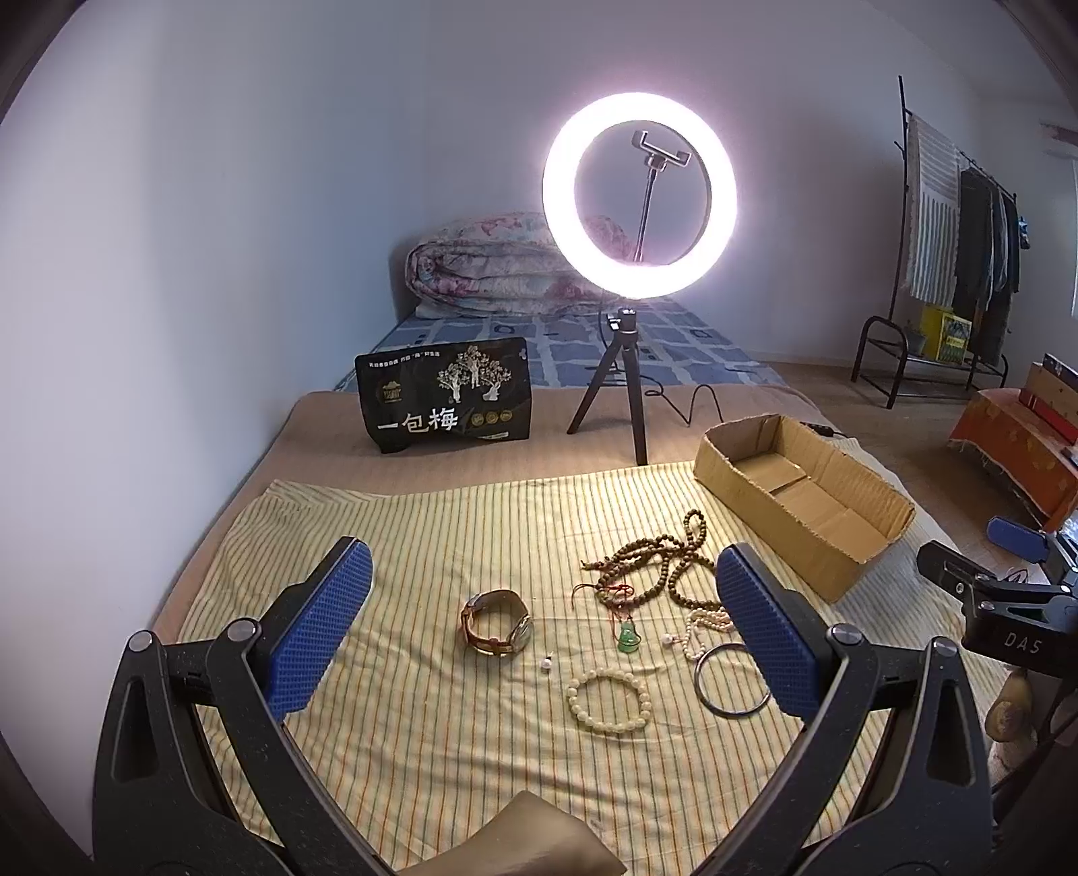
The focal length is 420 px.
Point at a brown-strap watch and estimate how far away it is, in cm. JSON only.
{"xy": [480, 604], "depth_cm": 33.5}
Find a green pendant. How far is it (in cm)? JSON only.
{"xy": [626, 640], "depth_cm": 30.8}
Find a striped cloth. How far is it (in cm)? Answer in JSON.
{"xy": [424, 734], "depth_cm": 23.3}
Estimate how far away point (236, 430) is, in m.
0.49
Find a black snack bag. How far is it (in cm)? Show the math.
Location: (439, 391)
Edge pixels: (360, 403), (530, 386)
Size in the image = sqrt((530 - 360)^2 + (403 - 386)^2) = 171 px
Actual size ≈ 23.5 cm
Distance from the camera = focal length * actual size / size in the image = 420 * 23.5 / 171 = 57.7 cm
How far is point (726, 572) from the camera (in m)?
0.10
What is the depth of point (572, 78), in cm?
130.2
